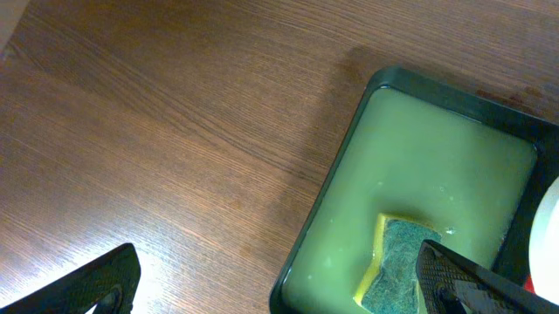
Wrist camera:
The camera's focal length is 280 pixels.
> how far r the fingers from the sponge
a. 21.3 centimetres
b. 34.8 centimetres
a
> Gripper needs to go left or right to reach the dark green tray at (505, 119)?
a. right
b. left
a
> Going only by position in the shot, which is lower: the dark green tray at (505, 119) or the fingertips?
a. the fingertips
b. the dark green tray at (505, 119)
a
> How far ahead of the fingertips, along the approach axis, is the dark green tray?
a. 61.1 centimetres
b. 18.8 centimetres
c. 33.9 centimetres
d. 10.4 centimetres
b
